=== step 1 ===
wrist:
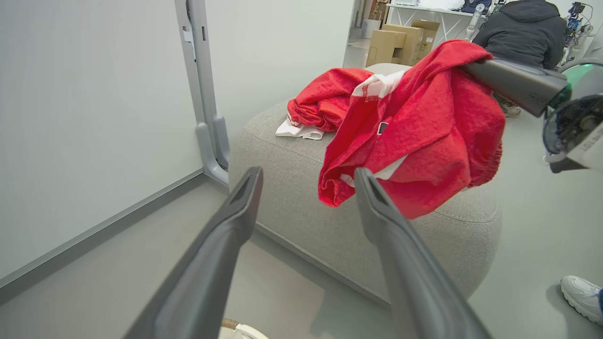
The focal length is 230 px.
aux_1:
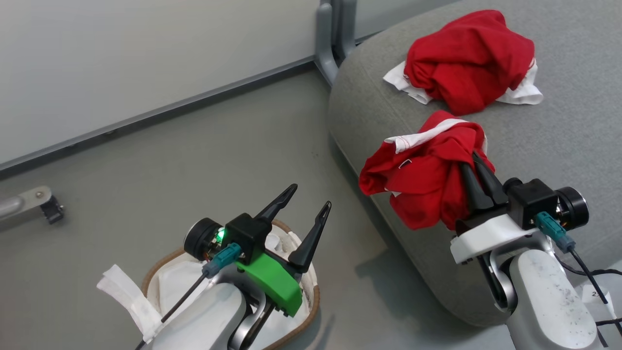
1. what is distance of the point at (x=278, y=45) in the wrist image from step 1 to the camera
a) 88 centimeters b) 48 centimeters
a) 88 centimeters
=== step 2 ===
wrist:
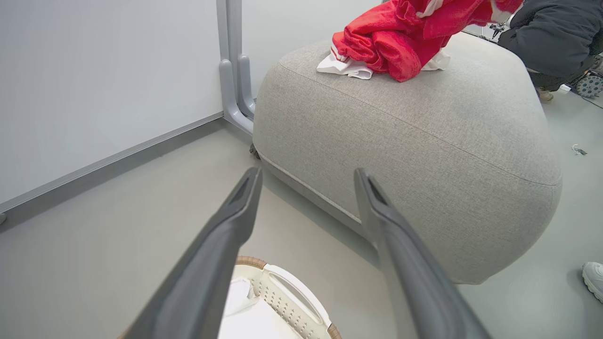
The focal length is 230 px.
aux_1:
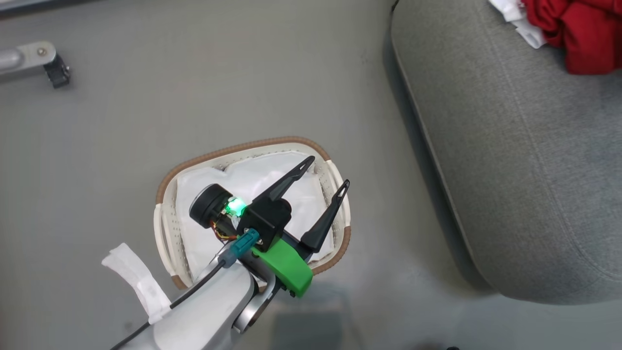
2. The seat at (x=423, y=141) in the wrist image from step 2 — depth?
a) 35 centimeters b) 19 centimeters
a) 35 centimeters
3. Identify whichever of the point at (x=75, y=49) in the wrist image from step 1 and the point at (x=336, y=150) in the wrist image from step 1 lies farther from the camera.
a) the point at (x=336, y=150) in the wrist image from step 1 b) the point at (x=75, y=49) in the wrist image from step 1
b) the point at (x=75, y=49) in the wrist image from step 1
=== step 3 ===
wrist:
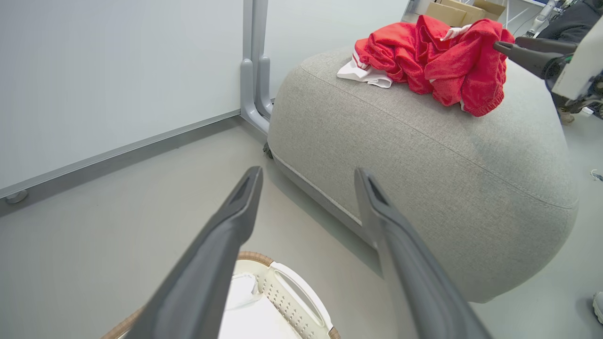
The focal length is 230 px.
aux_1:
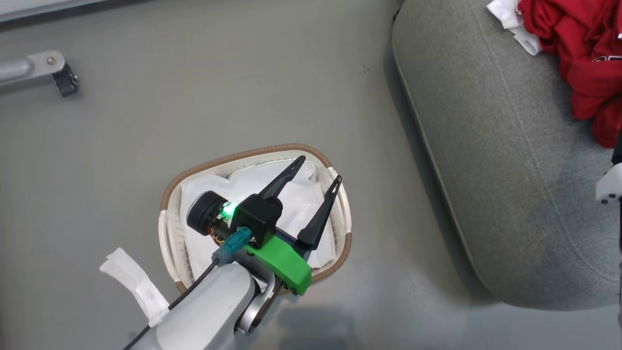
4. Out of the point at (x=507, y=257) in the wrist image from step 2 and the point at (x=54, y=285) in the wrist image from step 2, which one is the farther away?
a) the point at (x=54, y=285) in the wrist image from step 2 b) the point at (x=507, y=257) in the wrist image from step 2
a) the point at (x=54, y=285) in the wrist image from step 2
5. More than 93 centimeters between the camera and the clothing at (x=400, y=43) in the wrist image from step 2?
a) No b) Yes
a) No
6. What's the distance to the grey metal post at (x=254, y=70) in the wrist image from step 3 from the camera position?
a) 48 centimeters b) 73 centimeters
b) 73 centimeters
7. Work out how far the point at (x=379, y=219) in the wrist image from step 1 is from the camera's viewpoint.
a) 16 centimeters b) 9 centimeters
b) 9 centimeters
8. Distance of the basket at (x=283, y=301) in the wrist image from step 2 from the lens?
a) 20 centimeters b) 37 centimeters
b) 37 centimeters
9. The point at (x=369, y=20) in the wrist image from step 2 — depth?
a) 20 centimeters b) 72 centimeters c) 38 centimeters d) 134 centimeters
c) 38 centimeters
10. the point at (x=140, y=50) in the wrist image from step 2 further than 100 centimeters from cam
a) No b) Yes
a) No
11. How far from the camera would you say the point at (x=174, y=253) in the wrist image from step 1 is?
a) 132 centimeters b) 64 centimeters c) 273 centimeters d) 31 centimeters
b) 64 centimeters
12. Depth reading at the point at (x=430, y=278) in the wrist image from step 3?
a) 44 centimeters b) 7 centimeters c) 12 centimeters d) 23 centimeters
b) 7 centimeters
